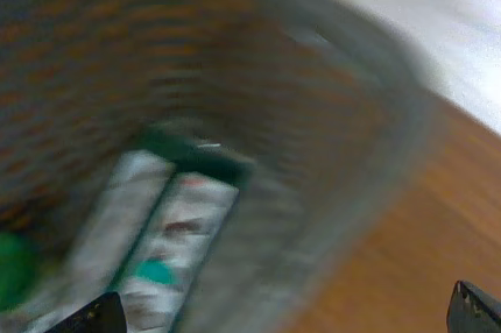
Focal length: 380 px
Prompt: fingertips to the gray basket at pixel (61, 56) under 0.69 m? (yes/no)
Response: yes

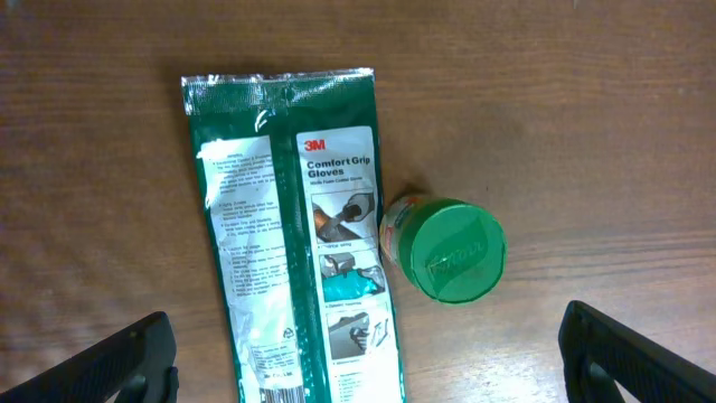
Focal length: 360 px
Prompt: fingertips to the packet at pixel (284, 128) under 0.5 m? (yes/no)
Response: yes

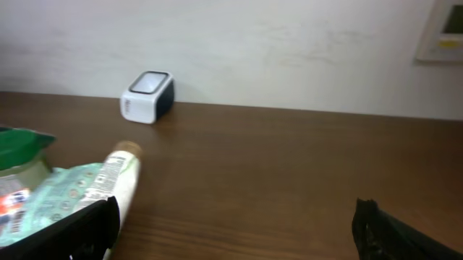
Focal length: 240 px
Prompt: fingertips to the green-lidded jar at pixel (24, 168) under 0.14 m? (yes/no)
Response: no

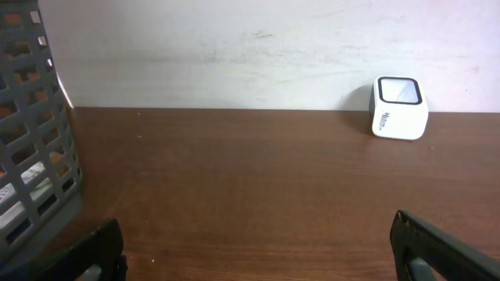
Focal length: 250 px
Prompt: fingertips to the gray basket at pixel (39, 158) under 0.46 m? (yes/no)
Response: yes

